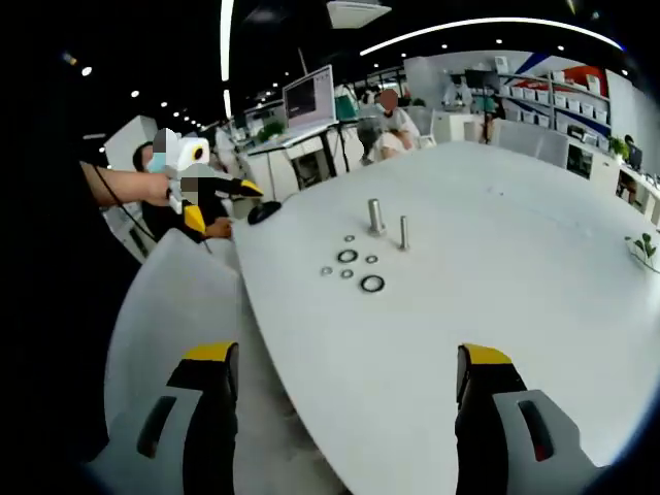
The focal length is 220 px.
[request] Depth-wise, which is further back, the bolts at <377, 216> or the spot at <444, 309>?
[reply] The bolts at <377, 216>
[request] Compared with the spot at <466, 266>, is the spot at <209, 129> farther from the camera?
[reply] Yep
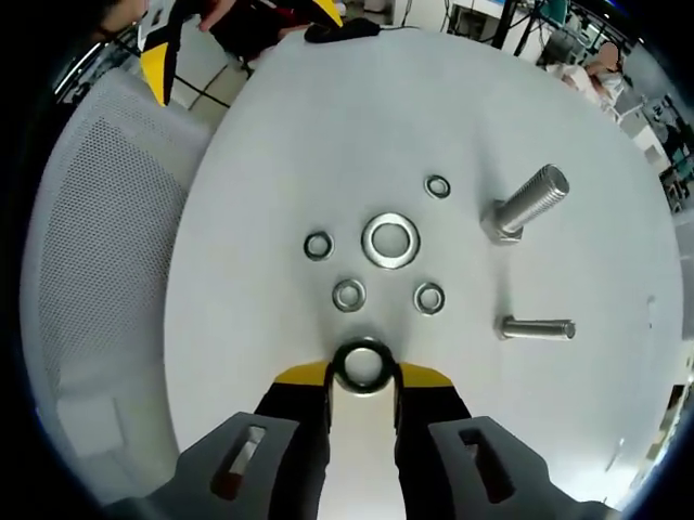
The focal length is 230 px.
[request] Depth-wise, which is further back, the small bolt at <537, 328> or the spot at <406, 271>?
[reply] The spot at <406, 271>
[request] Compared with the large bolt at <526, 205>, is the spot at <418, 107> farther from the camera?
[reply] Yep
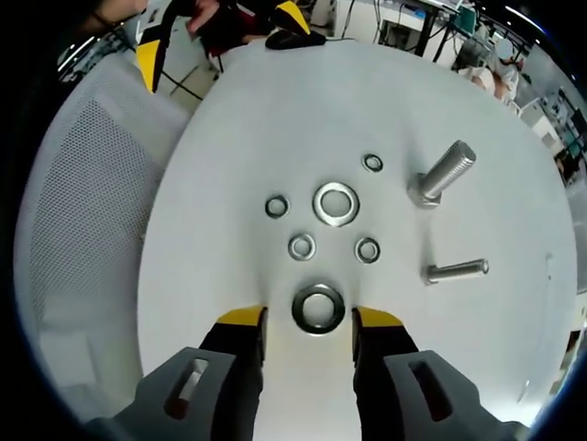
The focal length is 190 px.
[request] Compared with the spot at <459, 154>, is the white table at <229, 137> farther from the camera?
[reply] Yep
